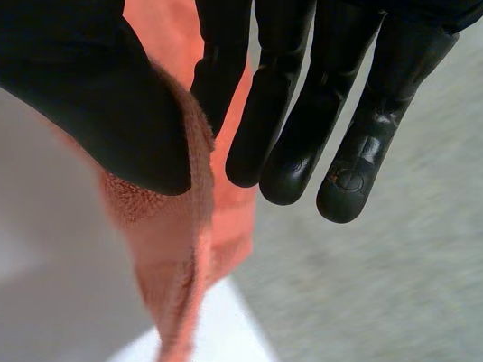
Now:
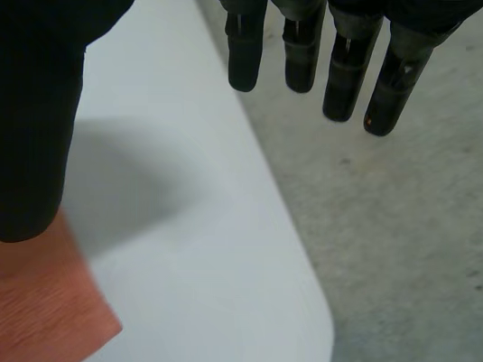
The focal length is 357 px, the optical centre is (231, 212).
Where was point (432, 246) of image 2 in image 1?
[377, 345]
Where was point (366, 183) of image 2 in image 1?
[315, 297]
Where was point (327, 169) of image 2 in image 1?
[282, 288]
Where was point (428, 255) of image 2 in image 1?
[375, 353]
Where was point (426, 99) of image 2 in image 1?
[346, 231]
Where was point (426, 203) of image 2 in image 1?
[364, 310]
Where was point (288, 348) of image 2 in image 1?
out of view
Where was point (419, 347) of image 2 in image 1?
out of view
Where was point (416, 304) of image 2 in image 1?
out of view
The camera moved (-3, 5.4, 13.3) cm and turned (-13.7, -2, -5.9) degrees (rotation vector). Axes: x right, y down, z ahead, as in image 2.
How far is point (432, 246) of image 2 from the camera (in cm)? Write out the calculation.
In image 1: (377, 345)
Lens distortion: small
Corrected for the turn = (377, 345) rotated by (13.7, 2, 5.9) degrees = (373, 269)
Disparity in x = 373 - 432 = -59 px
Pixels from centre = 373 - 231 = 142 px
Depth = (focal length * move right - pixels from centre * move ahead) / disparity = (357 * (-3) - 142 * 13.3) / (-59) = (-1071 - 1888.6) / (-59) = -2959.6 / (-59) = 50.2 cm
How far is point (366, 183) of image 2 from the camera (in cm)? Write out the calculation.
In image 1: (315, 297)
Lens distortion: small
Corrected for the turn = (315, 297) rotated by (13.7, 2, 5.9) degrees = (321, 219)
Disparity in x = 321 - 366 = -45 px
Pixels from centre = 321 - 231 = 90 px
Depth = (focal length * move right - pixels from centre * move ahead) / disparity = (357 * (-3) - 90 * 13.3) / (-45) = (-1071 - 1197) / (-45) = -2268 / (-45) = 50.4 cm
